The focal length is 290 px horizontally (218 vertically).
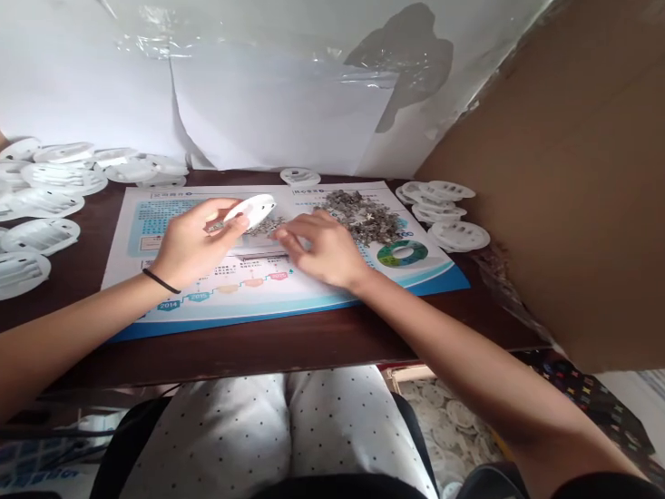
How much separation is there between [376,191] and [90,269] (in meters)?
0.433

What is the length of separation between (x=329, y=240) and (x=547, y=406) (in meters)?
0.247

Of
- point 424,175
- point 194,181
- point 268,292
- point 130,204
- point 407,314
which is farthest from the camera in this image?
point 424,175

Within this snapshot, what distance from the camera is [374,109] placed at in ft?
1.356

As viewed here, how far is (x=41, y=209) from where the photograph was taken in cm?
31.0

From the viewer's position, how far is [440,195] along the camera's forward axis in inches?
17.37

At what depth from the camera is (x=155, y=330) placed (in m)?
0.261

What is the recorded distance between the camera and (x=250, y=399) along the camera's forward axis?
0.406m

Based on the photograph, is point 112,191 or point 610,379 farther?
point 112,191

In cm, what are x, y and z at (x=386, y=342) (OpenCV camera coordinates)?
(5.5, 12.9, 32.3)

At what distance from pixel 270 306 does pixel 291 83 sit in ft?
1.217

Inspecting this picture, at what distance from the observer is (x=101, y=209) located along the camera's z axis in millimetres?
355

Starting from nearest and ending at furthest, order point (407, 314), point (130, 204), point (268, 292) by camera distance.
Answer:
1. point (407, 314)
2. point (268, 292)
3. point (130, 204)

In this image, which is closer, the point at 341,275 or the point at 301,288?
the point at 341,275

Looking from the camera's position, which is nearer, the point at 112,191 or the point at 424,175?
the point at 112,191

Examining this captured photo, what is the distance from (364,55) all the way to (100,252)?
1.470 ft

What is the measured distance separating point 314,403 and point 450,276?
307mm

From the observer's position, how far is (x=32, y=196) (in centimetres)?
31.5

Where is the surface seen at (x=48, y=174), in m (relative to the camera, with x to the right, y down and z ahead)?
(-0.371, -0.130, 0.338)

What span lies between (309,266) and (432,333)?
0.137 meters

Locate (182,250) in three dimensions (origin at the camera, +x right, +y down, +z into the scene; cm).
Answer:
(-13.6, 0.1, 25.2)

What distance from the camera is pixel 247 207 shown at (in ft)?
0.937

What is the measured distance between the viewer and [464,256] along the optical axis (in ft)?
1.431
